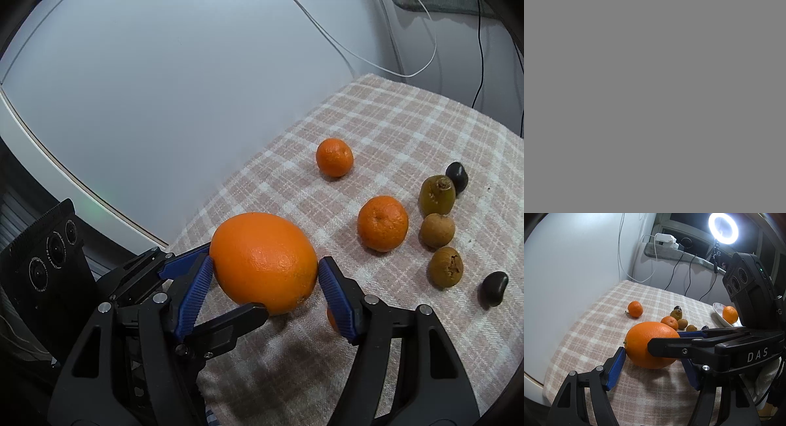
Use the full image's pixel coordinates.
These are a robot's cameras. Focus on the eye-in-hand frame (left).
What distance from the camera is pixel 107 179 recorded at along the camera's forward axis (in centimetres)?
19.9

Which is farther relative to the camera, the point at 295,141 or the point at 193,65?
the point at 295,141

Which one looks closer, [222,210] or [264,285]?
[264,285]

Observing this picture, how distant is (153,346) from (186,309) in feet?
0.084

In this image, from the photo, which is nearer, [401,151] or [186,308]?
[186,308]

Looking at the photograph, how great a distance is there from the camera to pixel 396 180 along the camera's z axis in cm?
15.1

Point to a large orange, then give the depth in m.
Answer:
[263, 262], 0.099 m

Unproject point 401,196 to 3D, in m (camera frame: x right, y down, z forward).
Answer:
(0.117, -0.009, 0.141)

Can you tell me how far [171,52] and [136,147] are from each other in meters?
0.121

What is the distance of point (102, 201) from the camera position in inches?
8.24

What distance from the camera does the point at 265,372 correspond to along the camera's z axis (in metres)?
0.112

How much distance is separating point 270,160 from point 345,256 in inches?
6.23

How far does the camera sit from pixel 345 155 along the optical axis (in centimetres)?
17.0

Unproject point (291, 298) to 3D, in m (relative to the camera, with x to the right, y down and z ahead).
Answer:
(0.014, 0.048, 0.099)

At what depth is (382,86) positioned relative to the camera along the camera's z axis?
231mm

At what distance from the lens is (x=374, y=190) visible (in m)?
0.158

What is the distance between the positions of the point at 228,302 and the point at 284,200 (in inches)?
4.42

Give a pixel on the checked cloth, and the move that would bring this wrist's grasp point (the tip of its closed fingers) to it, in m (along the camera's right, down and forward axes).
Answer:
[409, 114], offset (0.176, -0.149, 0.050)

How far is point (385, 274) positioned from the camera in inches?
4.57
